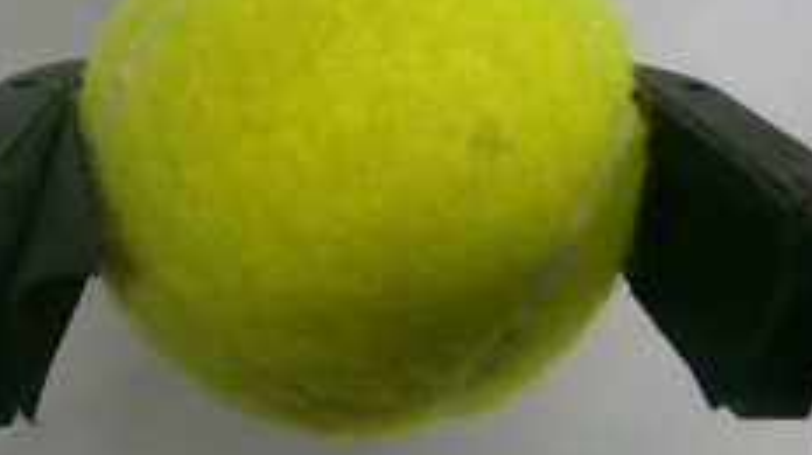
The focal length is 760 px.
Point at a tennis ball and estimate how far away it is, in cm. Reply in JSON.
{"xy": [365, 131], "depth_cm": 5.9}
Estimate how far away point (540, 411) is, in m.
0.150
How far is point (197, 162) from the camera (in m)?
0.062
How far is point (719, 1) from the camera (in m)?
0.150
